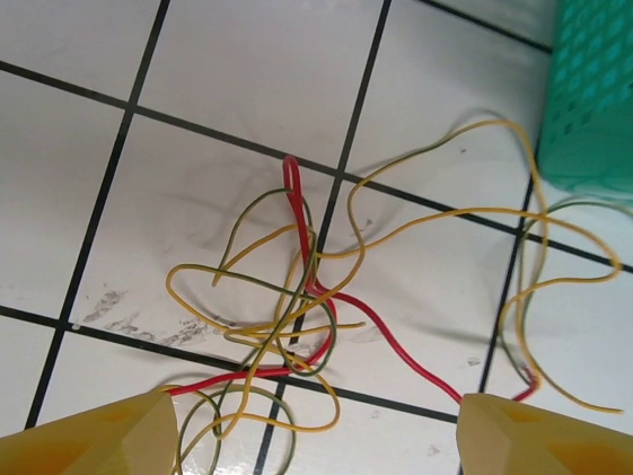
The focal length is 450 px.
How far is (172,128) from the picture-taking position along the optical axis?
0.202m

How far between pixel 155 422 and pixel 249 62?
17.3 cm

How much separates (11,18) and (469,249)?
0.234 m

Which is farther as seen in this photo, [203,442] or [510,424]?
[203,442]

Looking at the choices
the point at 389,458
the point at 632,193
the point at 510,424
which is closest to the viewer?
the point at 510,424

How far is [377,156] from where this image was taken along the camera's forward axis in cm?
22.0

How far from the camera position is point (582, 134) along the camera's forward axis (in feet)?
0.627

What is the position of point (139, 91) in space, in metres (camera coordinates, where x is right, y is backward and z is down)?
(-0.080, -0.200, -0.065)

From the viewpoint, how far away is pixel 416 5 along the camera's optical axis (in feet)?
0.751

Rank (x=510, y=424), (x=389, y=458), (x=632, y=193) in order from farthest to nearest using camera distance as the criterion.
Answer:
(x=389, y=458) > (x=632, y=193) > (x=510, y=424)

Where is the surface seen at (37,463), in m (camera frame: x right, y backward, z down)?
(-0.044, -0.069, 0.036)

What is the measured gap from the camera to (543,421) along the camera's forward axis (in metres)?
0.076

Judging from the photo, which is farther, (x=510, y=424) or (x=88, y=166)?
(x=88, y=166)

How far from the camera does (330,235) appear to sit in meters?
0.213

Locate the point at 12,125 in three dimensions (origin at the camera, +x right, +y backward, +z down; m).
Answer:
(-0.130, -0.189, -0.048)

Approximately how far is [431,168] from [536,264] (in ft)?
0.248

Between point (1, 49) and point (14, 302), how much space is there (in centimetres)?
10.9

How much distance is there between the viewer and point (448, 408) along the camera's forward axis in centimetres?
21.9

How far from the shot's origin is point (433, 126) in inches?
8.92

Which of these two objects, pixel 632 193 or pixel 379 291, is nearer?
pixel 632 193

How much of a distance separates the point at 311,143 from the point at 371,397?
125 millimetres

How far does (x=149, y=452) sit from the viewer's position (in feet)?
0.263

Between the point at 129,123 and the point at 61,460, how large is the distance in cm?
15.9
